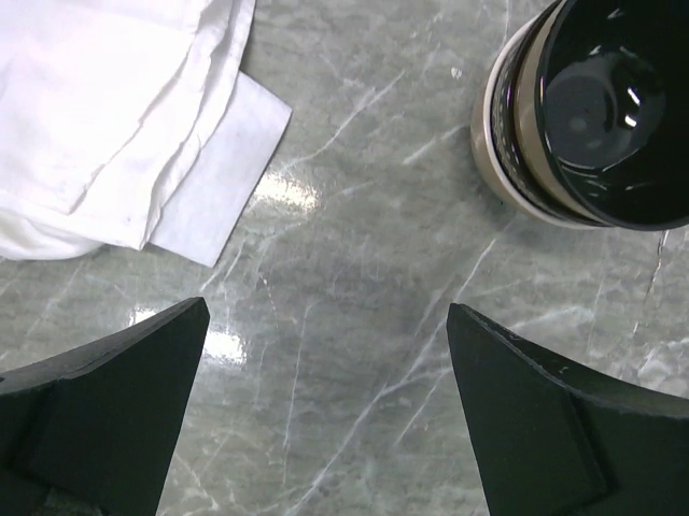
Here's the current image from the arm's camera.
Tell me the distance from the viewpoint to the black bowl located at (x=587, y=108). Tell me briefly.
I'd estimate 21.0 centimetres.
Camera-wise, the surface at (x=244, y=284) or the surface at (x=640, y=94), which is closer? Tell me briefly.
The surface at (x=640, y=94) is closest.
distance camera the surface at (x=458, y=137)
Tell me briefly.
Somewhere near 27.0 centimetres.
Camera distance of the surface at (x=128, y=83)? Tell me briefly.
Maybe 21.6 centimetres.
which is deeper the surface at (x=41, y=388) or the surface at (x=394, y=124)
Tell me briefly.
The surface at (x=394, y=124) is the farther one.
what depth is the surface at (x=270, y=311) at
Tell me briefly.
About 26.4 centimetres from the camera.
